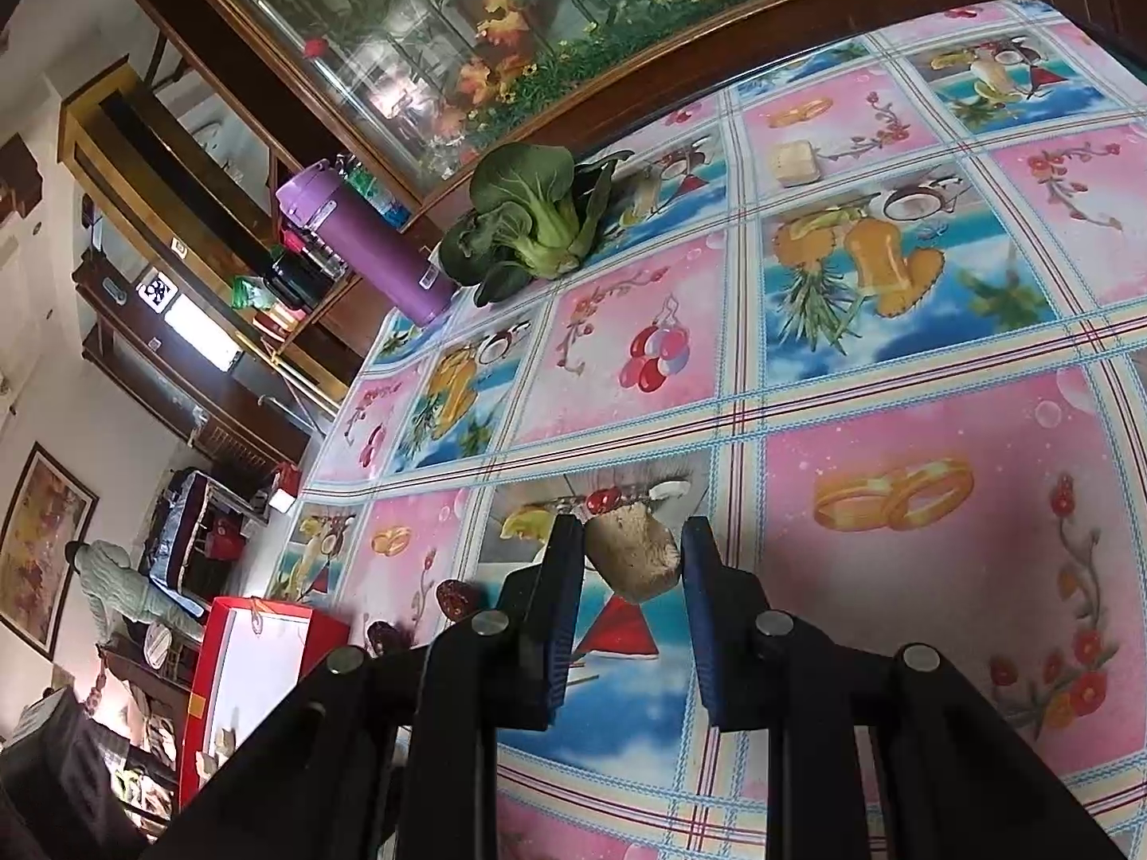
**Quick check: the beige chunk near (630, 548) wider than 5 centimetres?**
no

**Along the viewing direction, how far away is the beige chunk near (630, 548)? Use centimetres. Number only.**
11.6

